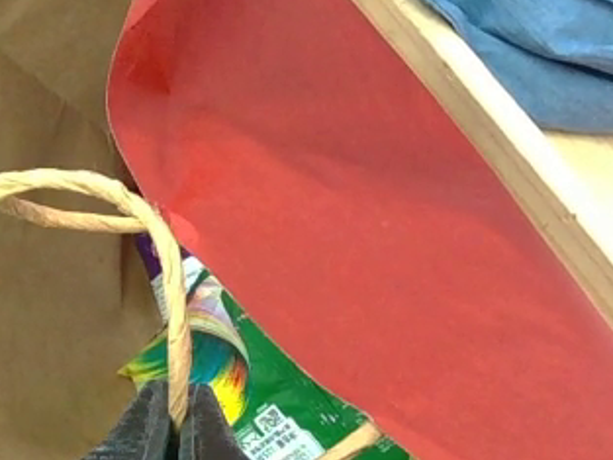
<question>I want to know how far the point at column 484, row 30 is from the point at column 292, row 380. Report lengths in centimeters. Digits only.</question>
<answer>23.8</answer>
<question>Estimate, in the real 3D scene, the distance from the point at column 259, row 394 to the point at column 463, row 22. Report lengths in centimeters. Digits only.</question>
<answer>23.6</answer>
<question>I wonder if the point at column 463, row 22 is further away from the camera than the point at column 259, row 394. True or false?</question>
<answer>true</answer>
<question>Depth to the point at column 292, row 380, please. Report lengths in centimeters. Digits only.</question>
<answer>31.3</answer>
